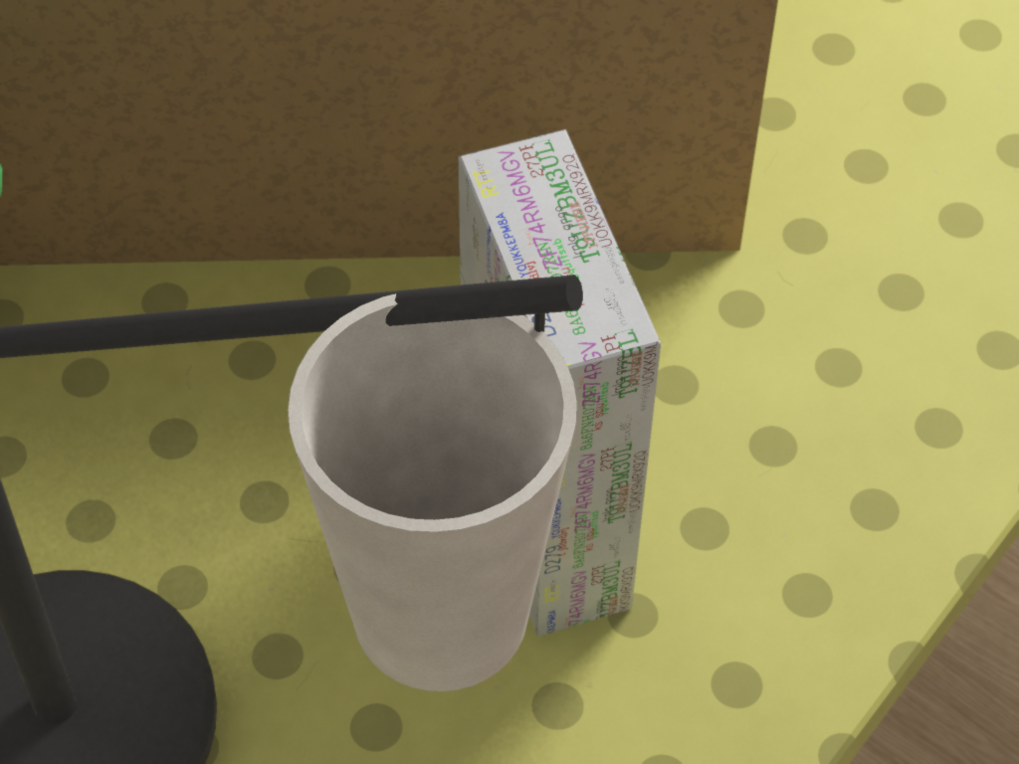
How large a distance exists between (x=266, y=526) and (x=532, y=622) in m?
0.108

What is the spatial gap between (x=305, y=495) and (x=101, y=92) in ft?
0.553

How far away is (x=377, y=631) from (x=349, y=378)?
67 millimetres

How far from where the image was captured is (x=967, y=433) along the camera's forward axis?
0.894m

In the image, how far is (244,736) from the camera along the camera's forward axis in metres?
0.821

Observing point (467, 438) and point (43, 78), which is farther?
point (43, 78)

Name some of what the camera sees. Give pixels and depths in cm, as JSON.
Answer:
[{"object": "box", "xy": [602, 348], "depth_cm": 70.4}]

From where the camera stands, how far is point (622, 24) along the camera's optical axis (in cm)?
82.6

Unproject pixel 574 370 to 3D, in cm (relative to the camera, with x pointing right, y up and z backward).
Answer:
(2.0, 0.3, -70.2)

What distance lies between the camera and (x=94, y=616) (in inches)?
32.74

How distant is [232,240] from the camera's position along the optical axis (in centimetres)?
92.5

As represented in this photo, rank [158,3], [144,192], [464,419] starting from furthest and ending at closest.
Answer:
1. [144,192]
2. [158,3]
3. [464,419]

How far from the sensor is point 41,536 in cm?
86.6

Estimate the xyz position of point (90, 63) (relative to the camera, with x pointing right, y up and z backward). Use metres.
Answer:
(-0.152, 0.115, -0.835)

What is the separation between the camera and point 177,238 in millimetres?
923

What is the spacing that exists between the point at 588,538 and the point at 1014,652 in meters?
1.085

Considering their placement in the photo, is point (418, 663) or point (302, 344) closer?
point (418, 663)

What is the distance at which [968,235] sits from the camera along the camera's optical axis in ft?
3.107
